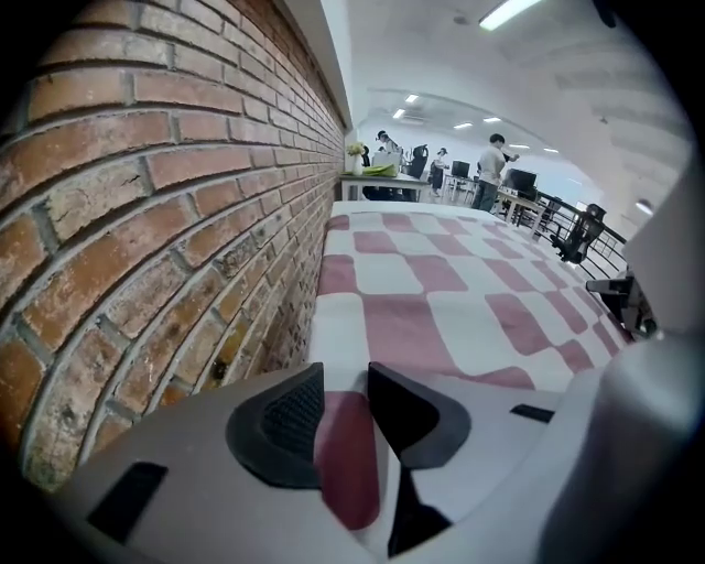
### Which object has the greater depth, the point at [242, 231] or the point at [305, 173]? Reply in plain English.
The point at [305, 173] is more distant.

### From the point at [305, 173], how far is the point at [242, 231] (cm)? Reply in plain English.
Around 50.5 cm, point to point.

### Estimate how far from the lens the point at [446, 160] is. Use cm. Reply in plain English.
I'd estimate 411.5 cm.

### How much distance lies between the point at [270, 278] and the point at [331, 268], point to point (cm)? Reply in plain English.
I get 30.0 cm.

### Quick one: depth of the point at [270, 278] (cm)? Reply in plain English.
41.6 cm from the camera.

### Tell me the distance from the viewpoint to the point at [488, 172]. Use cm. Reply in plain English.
192.5 cm from the camera.

